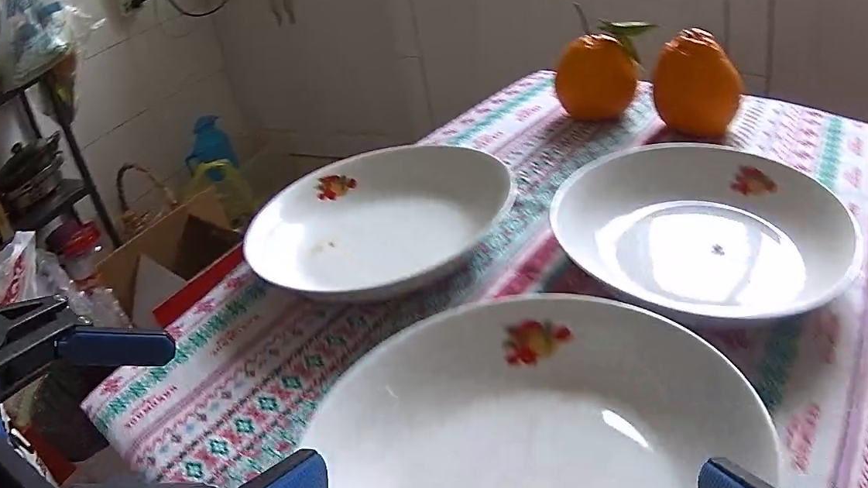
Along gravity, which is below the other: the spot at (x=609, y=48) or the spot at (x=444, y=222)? The spot at (x=444, y=222)
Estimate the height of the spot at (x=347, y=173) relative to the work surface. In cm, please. 2.5 centimeters
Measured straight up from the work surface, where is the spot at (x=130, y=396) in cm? 0.0 centimeters
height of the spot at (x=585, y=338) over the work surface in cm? 2.0 centimeters
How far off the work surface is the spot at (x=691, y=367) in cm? 2.7 centimeters
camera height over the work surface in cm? 19.9 centimeters
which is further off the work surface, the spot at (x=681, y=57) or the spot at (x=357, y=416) The spot at (x=681, y=57)
